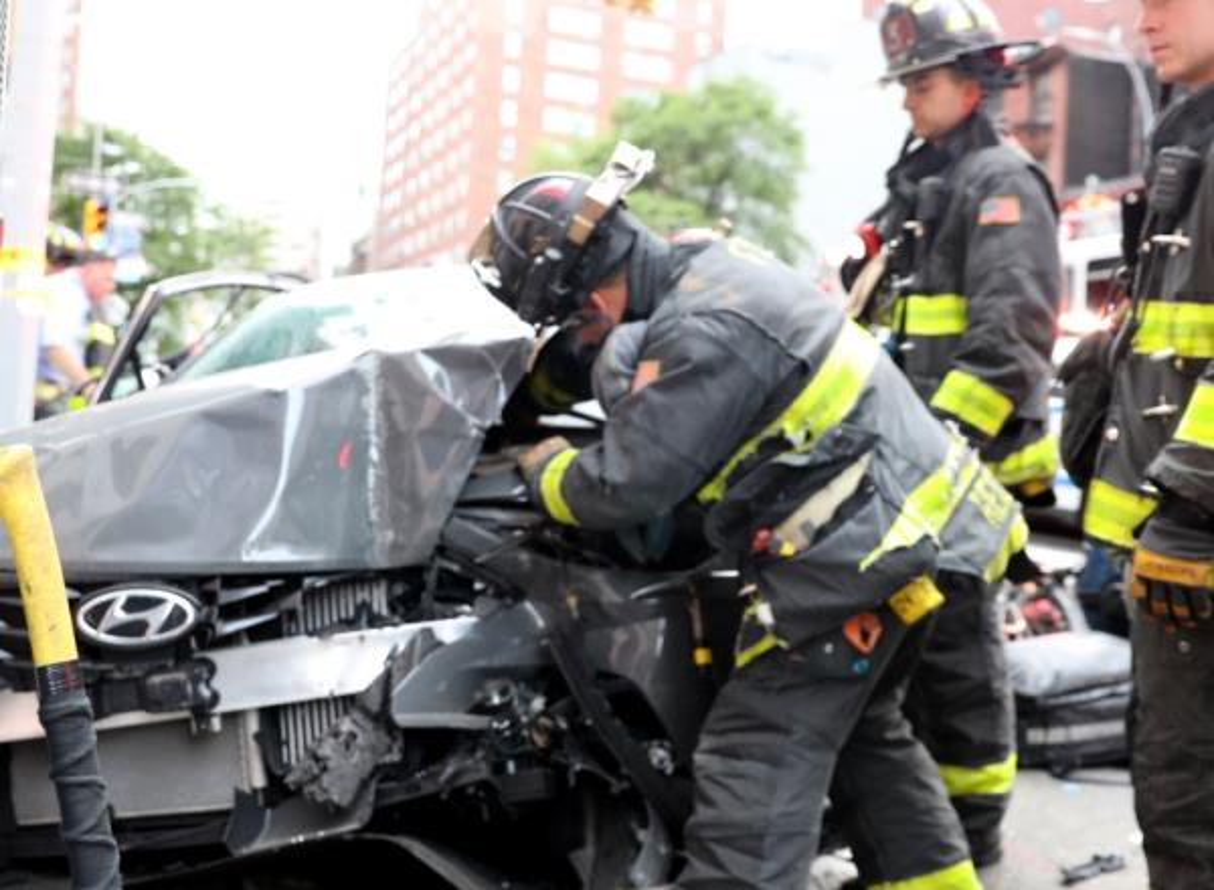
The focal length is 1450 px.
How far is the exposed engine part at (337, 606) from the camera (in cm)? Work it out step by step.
Edge pixels: (283, 616), (389, 603)
Actual size ~ 20.1 cm
Apparent size = sqrt((389 - 283)**2 + (616 - 603)**2) = 107 px
Depth = focal length * actual size / apparent size = 1450 * 20.1 / 107 = 272.4 cm
